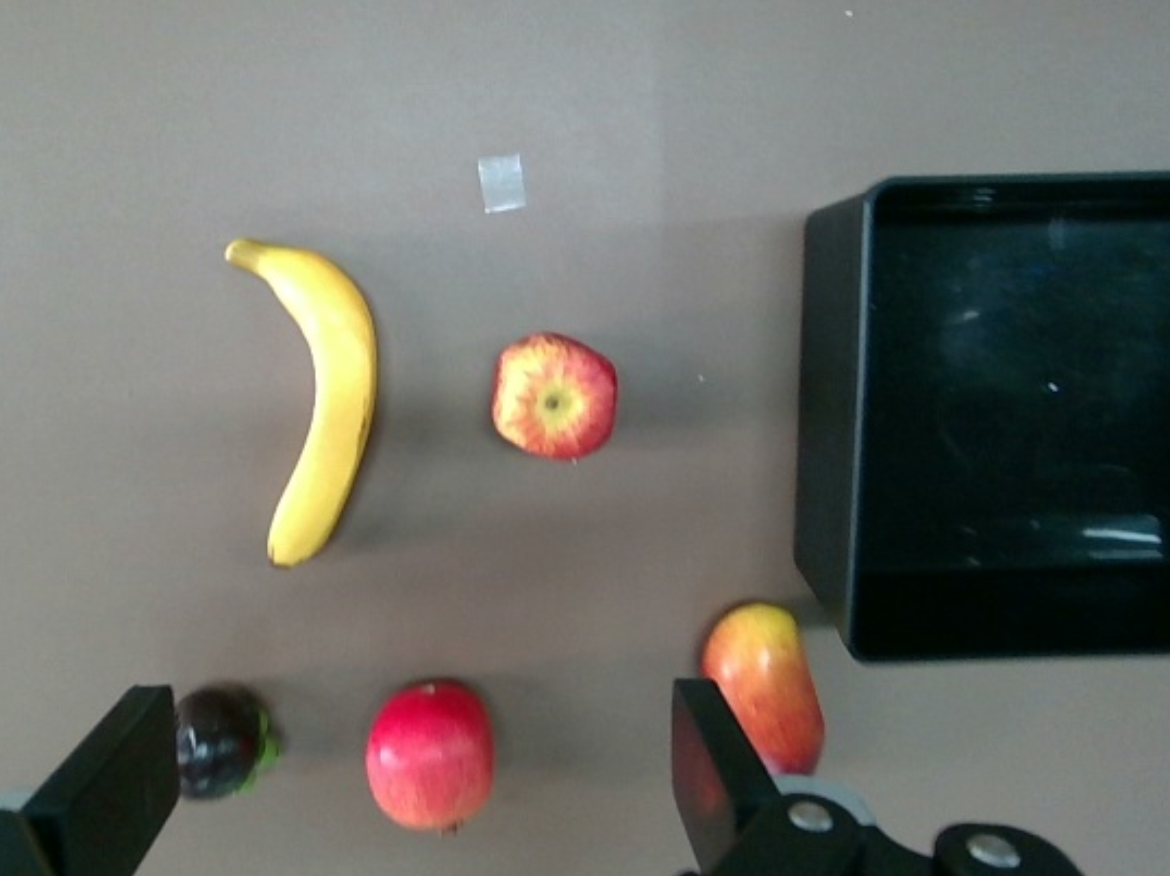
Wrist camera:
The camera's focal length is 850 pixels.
[request] If this photo were printed on thin paper and viewed from the printed side, on which side would the banana be: right or left?
[reply] left
[request] If the camera had to face the banana squarely, which way would it rotate, right or left?
[reply] left
